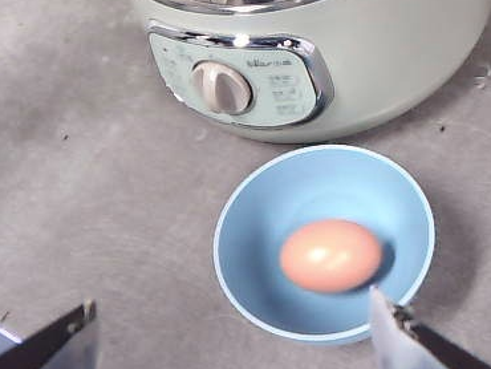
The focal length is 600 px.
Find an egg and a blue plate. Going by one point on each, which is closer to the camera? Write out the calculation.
Egg: at (331, 255), depth: about 33.6 cm
Blue plate: at (319, 182), depth: about 37.2 cm
Comparison: 33.6 < 37.2
Closer to the camera: egg
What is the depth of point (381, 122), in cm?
39.4
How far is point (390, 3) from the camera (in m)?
0.320
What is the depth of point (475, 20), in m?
0.378
